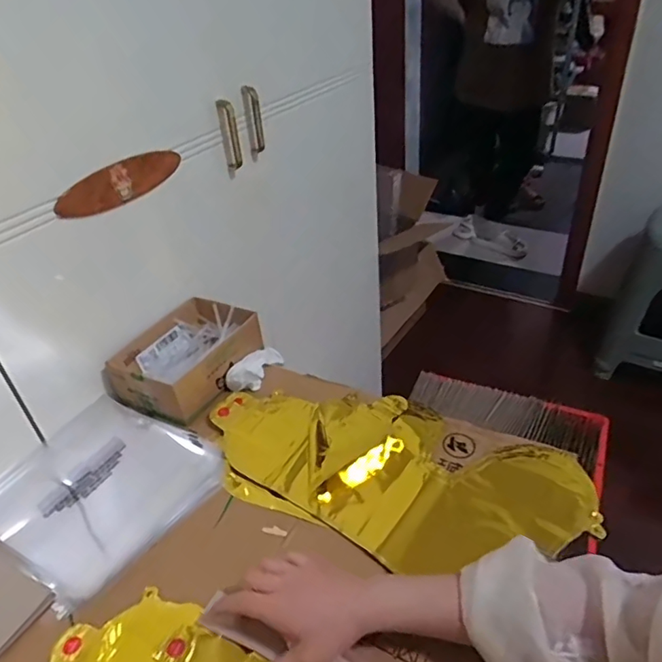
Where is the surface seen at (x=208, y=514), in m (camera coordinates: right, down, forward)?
(-0.150, 0.226, 0.645)

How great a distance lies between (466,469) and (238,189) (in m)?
1.04

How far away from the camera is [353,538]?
21.37 inches

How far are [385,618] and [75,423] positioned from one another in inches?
19.06

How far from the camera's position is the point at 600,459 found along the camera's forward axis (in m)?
0.96

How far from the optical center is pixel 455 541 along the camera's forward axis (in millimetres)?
544

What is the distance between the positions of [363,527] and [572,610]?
21.2cm

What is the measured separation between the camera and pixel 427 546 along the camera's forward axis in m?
0.54

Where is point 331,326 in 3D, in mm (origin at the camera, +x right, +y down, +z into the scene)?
(1, -15, 1754)

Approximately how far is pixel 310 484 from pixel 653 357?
6.218 feet

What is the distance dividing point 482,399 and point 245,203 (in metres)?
0.82

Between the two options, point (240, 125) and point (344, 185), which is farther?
point (344, 185)

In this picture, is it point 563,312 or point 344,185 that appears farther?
point 563,312

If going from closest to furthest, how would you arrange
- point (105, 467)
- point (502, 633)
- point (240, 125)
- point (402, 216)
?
point (502, 633), point (105, 467), point (240, 125), point (402, 216)

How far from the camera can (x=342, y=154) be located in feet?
4.13

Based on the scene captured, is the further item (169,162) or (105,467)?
(169,162)

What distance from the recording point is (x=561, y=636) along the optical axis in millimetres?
395

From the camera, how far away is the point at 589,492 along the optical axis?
1.893ft

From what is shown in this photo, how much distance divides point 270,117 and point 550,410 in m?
0.89

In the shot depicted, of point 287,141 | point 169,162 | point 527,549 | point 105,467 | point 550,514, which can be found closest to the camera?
point 527,549

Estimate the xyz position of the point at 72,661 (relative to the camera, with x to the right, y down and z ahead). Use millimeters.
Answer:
(-227, 291, 462)

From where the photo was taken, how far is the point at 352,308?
1.71 m

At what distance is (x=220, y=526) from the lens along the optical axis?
0.65 m
